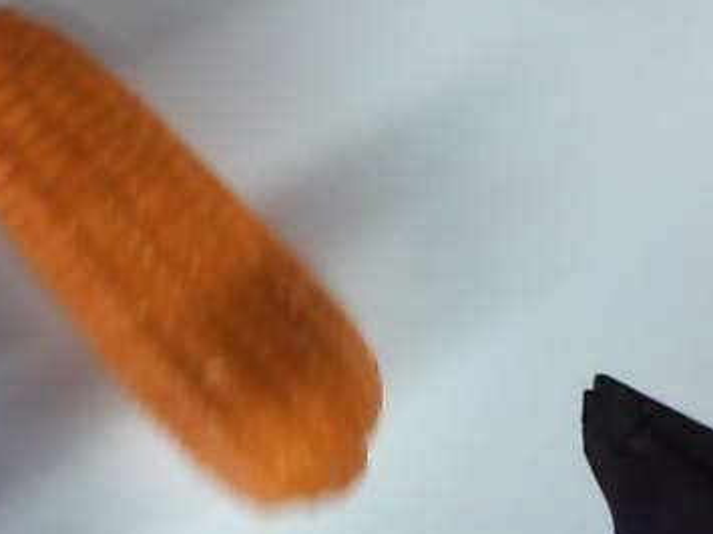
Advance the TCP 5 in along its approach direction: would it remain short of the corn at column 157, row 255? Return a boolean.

false

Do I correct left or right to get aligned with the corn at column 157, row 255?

left

